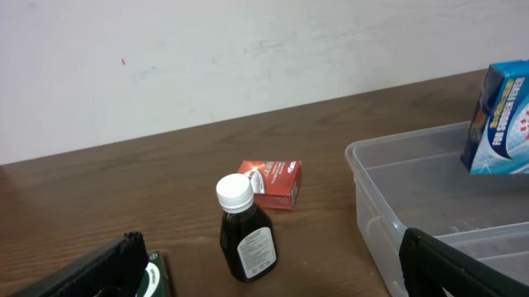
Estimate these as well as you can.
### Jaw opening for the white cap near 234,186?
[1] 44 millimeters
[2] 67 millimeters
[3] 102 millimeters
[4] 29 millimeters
4

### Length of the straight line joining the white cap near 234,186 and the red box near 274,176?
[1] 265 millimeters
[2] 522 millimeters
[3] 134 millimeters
3

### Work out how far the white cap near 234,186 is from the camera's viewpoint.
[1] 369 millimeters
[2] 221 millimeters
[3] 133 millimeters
2

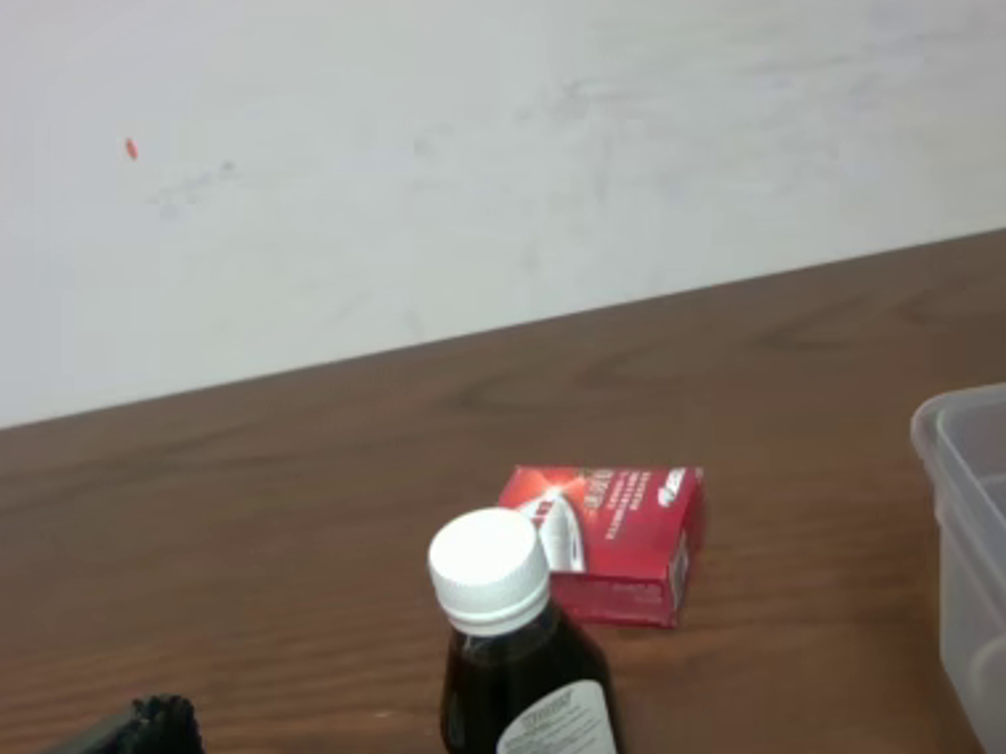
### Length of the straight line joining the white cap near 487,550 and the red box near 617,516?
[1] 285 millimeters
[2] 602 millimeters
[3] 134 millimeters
3

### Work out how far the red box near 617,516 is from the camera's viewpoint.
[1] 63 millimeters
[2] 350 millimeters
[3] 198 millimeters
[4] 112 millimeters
2

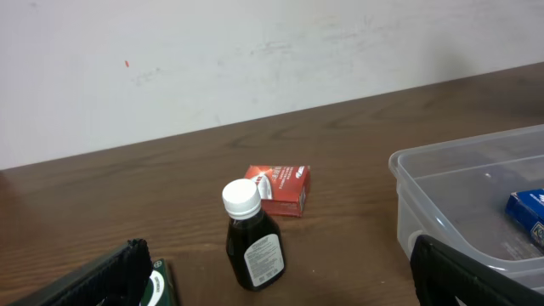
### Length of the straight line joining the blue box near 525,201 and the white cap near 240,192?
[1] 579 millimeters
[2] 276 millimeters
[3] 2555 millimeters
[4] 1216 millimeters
2

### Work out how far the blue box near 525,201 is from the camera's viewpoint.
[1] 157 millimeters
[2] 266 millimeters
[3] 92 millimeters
2

